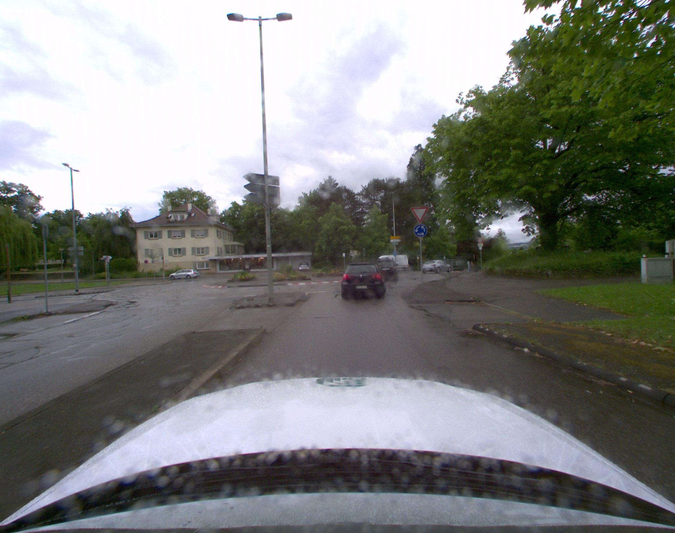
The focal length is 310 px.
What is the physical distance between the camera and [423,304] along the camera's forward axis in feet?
33.6

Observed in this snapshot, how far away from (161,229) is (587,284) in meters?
60.3

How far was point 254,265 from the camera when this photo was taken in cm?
5722

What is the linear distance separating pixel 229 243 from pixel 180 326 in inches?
2247

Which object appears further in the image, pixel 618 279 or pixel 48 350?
pixel 618 279

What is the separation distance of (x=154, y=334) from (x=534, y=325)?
8224 millimetres

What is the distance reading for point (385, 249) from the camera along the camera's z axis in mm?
52072

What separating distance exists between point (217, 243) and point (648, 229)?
58768mm

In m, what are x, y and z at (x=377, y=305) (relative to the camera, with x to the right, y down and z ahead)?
(1.30, 1.27, 10.43)

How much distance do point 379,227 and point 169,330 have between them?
46894 mm

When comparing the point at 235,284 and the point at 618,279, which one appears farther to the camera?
the point at 235,284

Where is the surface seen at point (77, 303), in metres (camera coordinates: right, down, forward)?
(-12.81, 1.79, 15.34)

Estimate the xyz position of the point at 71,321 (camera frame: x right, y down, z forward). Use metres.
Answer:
(-8.85, 1.80, 10.38)

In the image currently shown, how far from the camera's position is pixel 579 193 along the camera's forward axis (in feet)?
72.7

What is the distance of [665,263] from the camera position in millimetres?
10538

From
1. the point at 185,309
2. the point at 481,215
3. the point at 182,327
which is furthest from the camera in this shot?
the point at 481,215

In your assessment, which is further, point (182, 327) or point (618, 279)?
point (618, 279)

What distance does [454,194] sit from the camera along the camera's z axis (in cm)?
2441

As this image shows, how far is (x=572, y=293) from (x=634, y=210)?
1376cm

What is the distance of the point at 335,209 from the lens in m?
49.8

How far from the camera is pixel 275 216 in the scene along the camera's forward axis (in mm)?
72017

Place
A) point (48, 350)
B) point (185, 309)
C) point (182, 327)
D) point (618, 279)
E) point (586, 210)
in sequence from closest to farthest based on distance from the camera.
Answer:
point (48, 350) < point (182, 327) < point (185, 309) < point (618, 279) < point (586, 210)

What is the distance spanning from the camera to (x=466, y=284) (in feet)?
51.2
